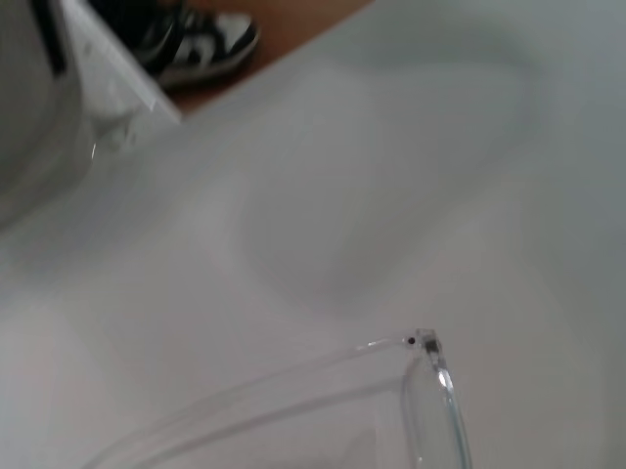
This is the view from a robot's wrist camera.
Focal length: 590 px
Estimate the camera's range to the surface at x=100, y=199. A rough figure will do.
about 28 cm
Find the difference in distance from the camera, the surface at x=317, y=95 versus the surface at x=76, y=222. A rough figure will do.
about 5 cm
how far away is the surface at x=145, y=376 from the camera in this shot
A rough figure will do.
about 25 cm
Need depth of the surface at x=328, y=254 from the camera. A rough figure will do.
about 28 cm
In the actual world, the surface at x=317, y=95 is how far from the surface at x=100, y=199? A rough figure will do.
about 12 cm
Does the surface at x=462, y=275 lie beyond 19 cm of the camera?
yep
What's the camera depth reading for the surface at x=81, y=296? A rough figure will do.
about 26 cm
